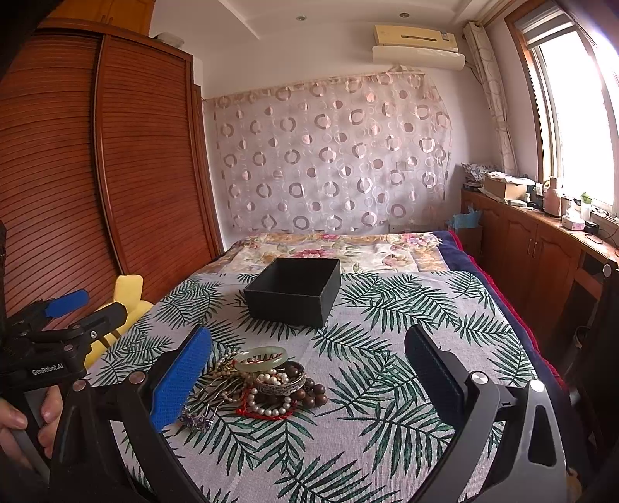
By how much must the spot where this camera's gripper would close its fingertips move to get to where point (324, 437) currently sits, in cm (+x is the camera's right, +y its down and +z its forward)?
(1.4, 13.5, 5.7)

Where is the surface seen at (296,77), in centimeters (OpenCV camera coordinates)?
(-11.3, -171.3, 174.1)

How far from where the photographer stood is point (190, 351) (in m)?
0.089

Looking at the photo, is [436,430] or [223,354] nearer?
[436,430]

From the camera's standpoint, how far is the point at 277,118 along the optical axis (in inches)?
75.63

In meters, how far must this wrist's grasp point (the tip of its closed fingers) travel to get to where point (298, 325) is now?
0.237

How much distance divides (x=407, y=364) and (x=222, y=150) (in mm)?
2453

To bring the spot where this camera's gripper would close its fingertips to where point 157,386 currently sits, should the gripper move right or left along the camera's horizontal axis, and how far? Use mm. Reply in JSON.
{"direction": "left", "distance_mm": 53}

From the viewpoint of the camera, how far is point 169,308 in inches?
17.18

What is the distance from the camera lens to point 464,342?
0.262 meters

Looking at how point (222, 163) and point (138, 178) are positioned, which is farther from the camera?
point (222, 163)

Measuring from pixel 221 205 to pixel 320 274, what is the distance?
2225mm

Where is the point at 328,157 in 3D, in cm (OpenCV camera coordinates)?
(18.0, -93.2, 200.6)

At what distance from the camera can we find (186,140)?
115.0 cm

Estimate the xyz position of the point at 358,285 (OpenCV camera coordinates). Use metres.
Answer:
(0.094, 0.047, 0.444)

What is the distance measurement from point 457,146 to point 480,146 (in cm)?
26.5

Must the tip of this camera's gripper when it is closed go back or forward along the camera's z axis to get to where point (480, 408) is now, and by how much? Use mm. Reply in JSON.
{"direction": "back", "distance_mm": 83}

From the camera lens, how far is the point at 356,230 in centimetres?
223.4

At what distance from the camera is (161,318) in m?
0.406

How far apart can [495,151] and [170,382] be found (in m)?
2.478

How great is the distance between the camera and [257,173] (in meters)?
2.173

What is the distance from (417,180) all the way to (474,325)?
1973 millimetres

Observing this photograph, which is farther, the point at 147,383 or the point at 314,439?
the point at 314,439

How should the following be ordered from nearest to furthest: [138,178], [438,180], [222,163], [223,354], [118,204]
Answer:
[223,354], [118,204], [138,178], [438,180], [222,163]

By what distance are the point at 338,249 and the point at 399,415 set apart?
122.3cm

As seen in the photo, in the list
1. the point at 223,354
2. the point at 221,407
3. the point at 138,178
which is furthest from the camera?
the point at 138,178

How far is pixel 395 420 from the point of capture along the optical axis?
190 mm
